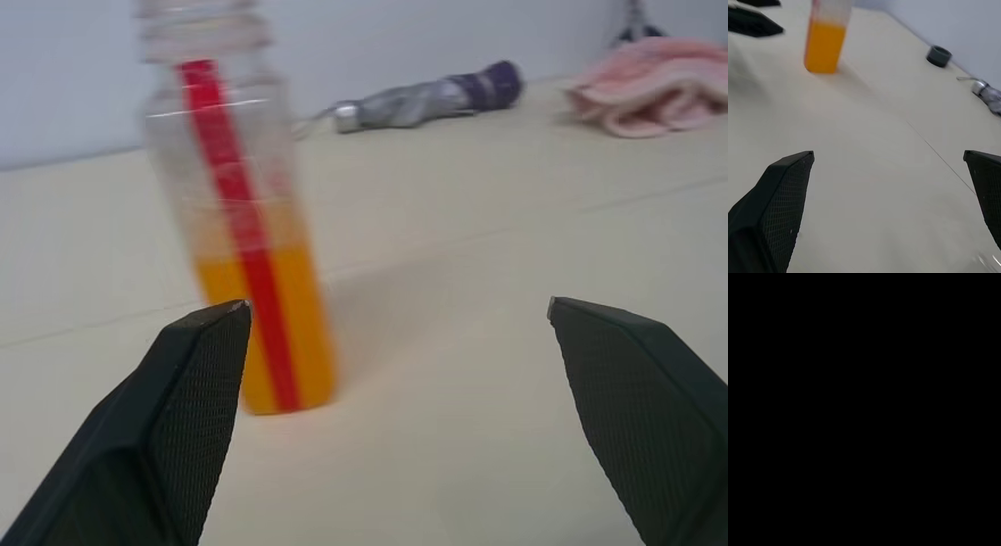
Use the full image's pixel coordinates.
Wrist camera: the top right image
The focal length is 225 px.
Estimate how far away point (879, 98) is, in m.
0.406
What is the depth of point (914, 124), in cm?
38.2
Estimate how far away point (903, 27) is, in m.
0.830
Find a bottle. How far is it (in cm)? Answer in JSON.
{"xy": [826, 40], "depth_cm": 36.9}
